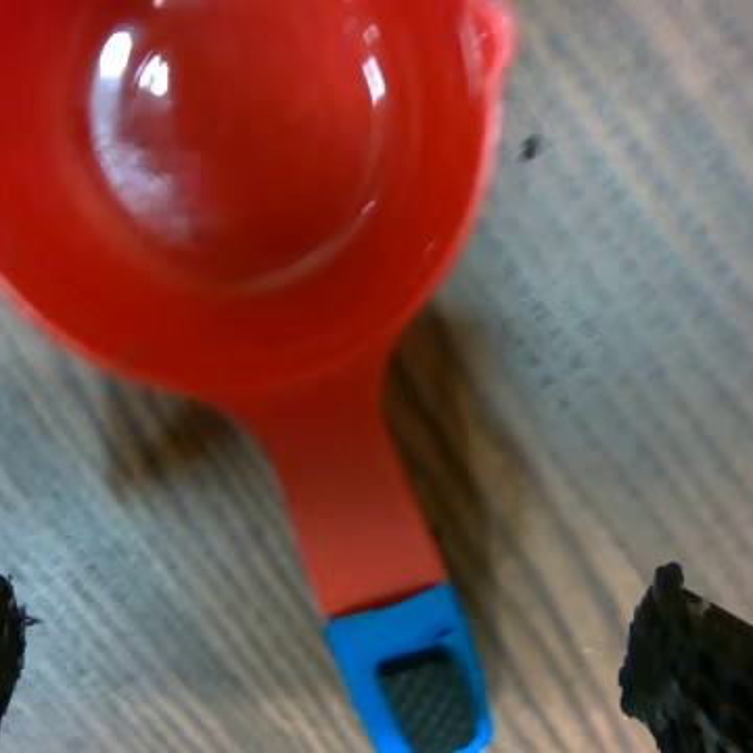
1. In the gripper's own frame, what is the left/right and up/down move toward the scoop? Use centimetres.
left by 1.8 cm, up by 5.7 cm
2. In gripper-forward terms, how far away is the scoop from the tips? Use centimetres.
roughly 3.7 cm
